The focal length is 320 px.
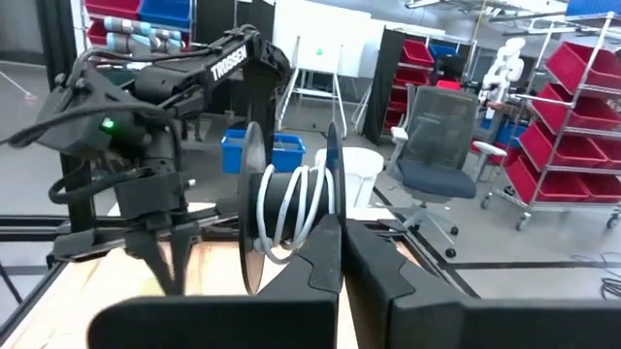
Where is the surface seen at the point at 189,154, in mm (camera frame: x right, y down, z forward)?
(-1221, -213, 3133)

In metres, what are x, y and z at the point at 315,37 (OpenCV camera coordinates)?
(0.055, -1.942, 4.388)

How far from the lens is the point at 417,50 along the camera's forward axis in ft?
13.608

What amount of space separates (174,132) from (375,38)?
4.761m

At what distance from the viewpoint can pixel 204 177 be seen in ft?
8.867

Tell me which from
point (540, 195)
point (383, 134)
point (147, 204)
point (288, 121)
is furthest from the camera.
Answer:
point (288, 121)

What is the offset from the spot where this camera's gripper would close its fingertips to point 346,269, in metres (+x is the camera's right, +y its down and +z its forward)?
(0.000, 0.009, -0.018)

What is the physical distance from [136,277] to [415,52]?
4.381 m

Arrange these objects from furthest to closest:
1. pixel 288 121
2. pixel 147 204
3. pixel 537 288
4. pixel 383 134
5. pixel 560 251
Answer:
pixel 288 121 > pixel 383 134 > pixel 560 251 > pixel 537 288 > pixel 147 204

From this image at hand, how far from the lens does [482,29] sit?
4610mm

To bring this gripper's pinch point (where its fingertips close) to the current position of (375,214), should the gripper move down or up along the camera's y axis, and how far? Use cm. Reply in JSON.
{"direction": "down", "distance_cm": 9.5}

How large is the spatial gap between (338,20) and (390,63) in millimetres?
1005

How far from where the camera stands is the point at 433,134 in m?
2.341

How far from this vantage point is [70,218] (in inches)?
23.98

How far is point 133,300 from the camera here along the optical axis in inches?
1.37

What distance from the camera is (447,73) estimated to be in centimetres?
411.9

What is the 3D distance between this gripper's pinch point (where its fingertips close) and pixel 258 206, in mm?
36

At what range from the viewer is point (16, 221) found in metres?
0.640

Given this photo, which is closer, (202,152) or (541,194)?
(541,194)

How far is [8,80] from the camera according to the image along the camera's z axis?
14.154ft

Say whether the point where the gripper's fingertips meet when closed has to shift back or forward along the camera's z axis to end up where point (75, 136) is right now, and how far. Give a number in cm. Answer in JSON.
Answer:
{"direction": "forward", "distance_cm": 15.3}

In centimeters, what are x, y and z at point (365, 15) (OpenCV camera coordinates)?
(75.1, -225.0, 439.6)

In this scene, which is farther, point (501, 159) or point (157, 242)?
point (501, 159)

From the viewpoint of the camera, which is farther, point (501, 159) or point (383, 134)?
point (383, 134)

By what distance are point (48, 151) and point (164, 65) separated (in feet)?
10.440

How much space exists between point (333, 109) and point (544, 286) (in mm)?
3671

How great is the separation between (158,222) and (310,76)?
4.953 metres
